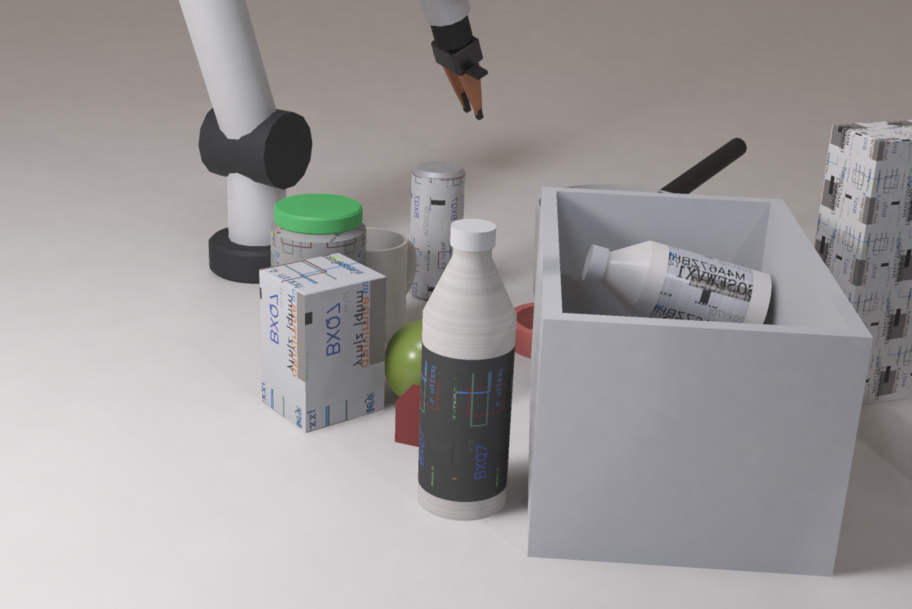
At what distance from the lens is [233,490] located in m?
0.89

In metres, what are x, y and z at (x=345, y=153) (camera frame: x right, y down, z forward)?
(-0.160, -0.218, 1.795)

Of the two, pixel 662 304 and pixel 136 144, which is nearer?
pixel 662 304

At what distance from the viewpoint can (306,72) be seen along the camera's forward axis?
2355 mm

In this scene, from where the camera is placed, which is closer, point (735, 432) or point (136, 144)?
point (735, 432)

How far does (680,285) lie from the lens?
966 mm

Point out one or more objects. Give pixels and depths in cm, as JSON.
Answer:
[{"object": "can", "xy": [434, 220], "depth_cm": 121.9}, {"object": "bottle", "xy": [467, 381], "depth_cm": 82.4}]

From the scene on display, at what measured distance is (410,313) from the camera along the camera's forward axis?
4.009 ft

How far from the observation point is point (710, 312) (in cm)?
97.0

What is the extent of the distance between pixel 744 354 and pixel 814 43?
7.694ft

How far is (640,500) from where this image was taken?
2.633ft

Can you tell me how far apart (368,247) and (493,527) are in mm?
402

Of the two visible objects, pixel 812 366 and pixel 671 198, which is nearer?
pixel 812 366

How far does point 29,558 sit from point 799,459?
0.50 m

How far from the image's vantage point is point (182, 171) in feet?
5.49

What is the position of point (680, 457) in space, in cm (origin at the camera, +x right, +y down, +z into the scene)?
(14.3, 9.7, 79.0)

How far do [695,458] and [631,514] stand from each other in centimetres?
5.7

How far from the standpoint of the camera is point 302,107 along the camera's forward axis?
2.07 m
